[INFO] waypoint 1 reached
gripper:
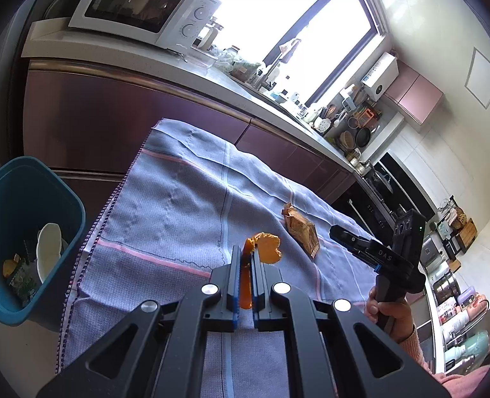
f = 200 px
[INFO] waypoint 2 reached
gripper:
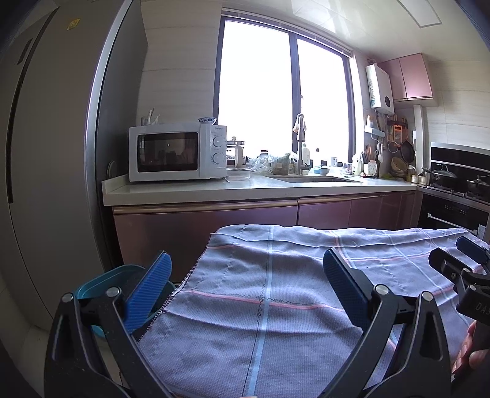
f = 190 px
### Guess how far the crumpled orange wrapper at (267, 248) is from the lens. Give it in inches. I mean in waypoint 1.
5.4

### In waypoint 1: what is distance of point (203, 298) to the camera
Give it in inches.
2.8

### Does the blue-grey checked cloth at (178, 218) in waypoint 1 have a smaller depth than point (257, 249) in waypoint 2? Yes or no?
yes

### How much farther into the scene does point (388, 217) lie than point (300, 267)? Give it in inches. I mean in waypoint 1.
43.9

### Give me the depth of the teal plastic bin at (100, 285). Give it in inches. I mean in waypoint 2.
11.6

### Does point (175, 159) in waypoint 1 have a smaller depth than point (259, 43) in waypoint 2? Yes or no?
yes

